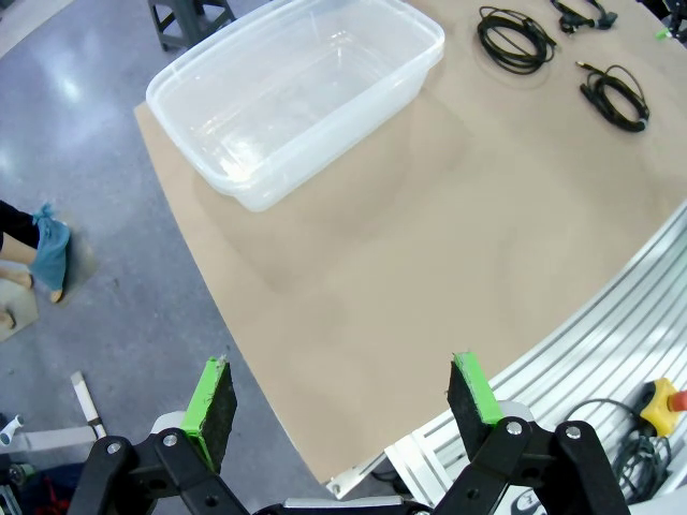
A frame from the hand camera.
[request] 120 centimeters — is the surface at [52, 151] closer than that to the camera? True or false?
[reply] False
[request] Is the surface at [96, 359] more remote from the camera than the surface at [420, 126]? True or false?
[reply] True
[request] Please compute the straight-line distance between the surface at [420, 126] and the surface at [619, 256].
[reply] Approx. 33.5 centimeters
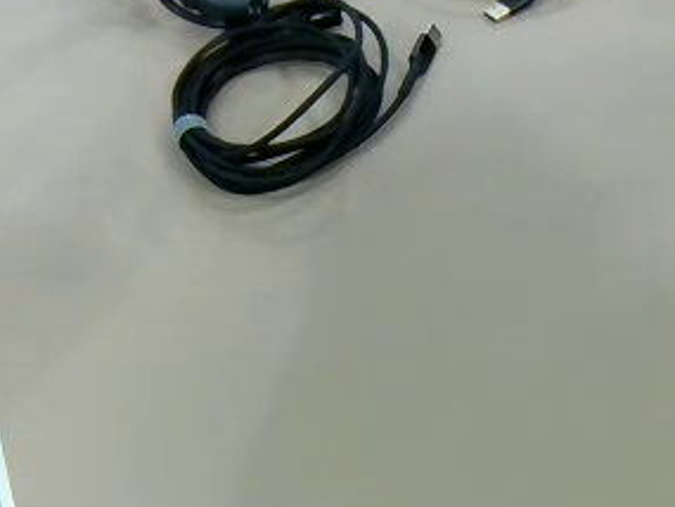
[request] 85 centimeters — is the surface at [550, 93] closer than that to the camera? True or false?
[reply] True
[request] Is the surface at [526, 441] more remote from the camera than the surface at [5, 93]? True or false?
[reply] False
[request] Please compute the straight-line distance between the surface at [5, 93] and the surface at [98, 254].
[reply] Approx. 17.7 centimeters
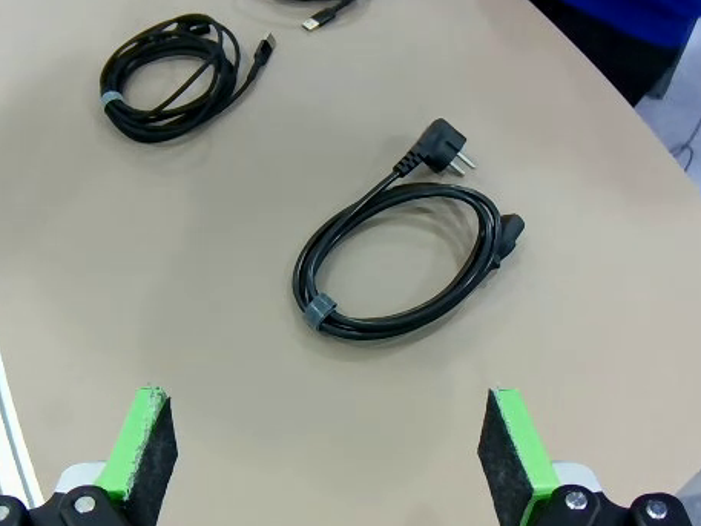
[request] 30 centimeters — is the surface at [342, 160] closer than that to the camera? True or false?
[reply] False
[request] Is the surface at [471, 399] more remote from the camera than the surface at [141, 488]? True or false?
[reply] True
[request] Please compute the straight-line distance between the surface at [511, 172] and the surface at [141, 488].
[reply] Approx. 40.3 centimeters
